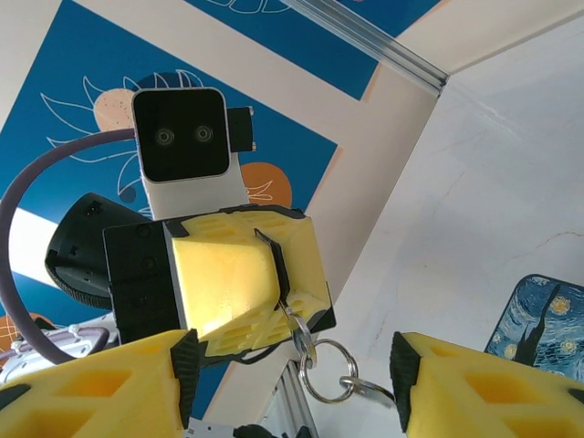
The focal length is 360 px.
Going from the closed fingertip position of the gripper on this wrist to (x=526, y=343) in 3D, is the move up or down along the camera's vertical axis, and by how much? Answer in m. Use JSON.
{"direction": "down", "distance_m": 0.053}

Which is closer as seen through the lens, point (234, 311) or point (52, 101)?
point (234, 311)

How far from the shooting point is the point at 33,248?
2.354 ft

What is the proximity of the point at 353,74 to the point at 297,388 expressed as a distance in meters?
0.686

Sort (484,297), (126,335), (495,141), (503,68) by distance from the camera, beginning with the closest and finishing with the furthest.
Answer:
1. (126,335)
2. (484,297)
3. (495,141)
4. (503,68)

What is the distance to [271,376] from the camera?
0.843m

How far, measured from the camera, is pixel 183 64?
0.735 metres

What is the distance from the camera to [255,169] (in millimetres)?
781

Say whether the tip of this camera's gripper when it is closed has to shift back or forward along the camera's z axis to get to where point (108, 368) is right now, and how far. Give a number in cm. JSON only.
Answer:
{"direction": "back", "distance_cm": 2.2}

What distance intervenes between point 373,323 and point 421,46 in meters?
0.571

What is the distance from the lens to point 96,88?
27.96 inches

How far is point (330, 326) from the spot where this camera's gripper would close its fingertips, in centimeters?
9.2

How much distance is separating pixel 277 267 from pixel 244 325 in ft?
0.075

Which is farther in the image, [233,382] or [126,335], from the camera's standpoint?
[233,382]

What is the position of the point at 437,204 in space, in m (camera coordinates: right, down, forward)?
(0.235, -0.023, 0.570)

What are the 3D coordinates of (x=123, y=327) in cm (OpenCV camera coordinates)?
(-7.2, 4.7, 15.5)

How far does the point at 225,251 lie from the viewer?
104 millimetres

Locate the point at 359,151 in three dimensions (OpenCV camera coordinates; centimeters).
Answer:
(15.7, -15.3, 81.6)

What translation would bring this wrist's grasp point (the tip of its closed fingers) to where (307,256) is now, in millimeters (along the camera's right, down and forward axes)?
(4, -22, 20)

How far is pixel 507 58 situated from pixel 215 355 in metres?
0.659

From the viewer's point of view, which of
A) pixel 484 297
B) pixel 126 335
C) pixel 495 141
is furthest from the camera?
pixel 495 141

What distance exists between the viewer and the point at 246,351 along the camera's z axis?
13.8cm

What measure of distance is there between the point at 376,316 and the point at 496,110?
368mm

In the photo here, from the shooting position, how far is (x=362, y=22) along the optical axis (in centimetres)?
75.4

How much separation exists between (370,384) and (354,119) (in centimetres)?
55.3

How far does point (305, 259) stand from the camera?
0.368 ft

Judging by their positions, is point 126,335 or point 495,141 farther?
point 495,141
